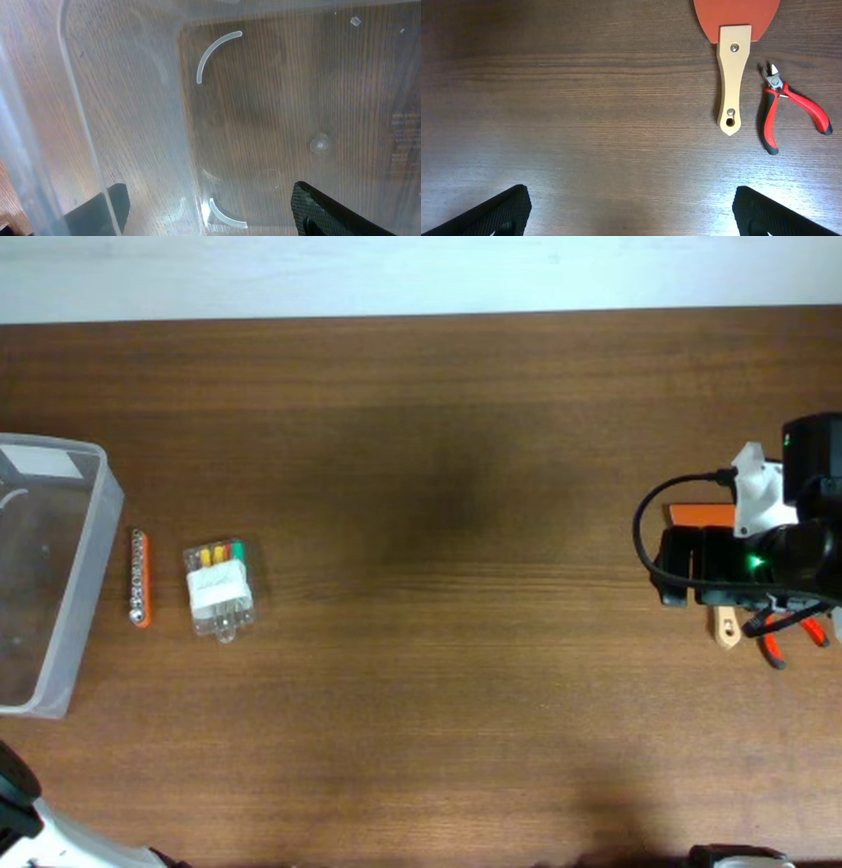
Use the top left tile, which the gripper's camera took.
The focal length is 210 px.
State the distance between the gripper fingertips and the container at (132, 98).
approximately 8.5 centimetres
